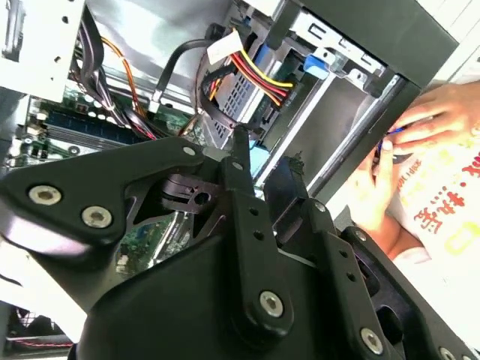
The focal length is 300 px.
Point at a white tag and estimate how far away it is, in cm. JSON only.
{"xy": [230, 44], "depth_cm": 19.6}
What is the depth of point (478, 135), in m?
0.548
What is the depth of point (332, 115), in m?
0.278
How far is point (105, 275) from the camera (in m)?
0.068
